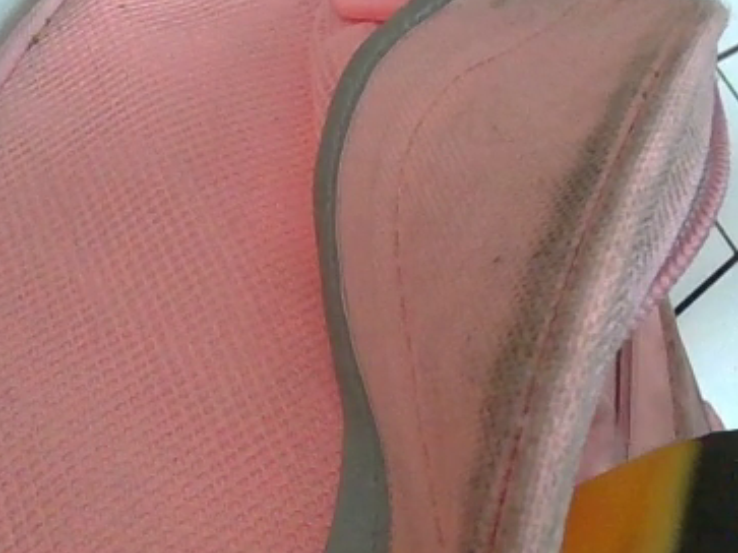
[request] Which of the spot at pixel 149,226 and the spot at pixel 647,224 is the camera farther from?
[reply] the spot at pixel 149,226
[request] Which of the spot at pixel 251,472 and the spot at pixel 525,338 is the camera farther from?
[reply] the spot at pixel 251,472
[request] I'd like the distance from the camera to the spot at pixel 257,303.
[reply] 7.9 inches
